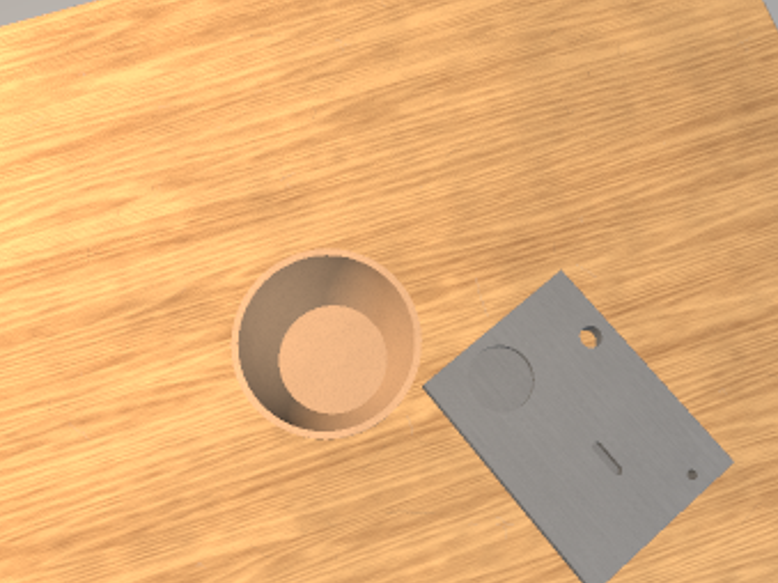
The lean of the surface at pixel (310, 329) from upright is 89°.
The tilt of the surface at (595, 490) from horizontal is 0°.
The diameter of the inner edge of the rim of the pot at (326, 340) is 10cm.
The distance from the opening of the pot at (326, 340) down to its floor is 8cm.
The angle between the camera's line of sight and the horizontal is 78°.
